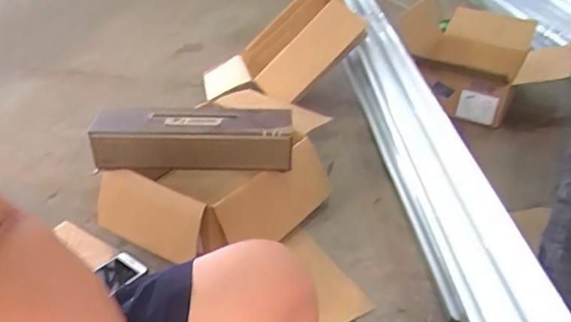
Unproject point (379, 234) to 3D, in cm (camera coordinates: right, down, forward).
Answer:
(20.1, 15.7, 108.1)

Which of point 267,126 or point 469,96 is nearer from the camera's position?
point 267,126

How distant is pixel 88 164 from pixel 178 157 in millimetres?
397

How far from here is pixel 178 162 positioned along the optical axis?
100.1 centimetres

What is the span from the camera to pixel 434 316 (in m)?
0.876

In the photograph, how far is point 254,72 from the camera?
2027 millimetres

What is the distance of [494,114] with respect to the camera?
151.0cm

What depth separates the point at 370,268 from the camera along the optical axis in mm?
978

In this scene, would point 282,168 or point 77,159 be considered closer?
point 282,168

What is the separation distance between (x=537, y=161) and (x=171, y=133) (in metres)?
1.075

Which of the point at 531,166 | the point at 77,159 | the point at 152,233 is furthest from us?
the point at 531,166

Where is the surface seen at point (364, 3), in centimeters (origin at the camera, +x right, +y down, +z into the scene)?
(35.5, -71.1, 227.9)

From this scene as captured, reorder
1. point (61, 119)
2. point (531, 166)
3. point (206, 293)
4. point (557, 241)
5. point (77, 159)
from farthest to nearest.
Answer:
point (61, 119) > point (531, 166) > point (77, 159) > point (557, 241) > point (206, 293)

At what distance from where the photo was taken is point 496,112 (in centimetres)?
149.0

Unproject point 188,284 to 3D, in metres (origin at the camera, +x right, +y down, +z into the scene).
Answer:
(-0.085, 0.107, 0.440)

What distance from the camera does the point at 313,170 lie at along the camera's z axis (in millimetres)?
1186

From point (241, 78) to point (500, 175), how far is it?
2.925 feet

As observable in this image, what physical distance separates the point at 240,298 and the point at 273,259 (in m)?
0.046

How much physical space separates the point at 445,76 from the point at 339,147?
0.390m

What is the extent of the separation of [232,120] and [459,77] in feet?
2.561

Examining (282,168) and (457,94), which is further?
(457,94)

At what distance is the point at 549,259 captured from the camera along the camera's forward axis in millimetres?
723

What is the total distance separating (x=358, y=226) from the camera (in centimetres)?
108.7
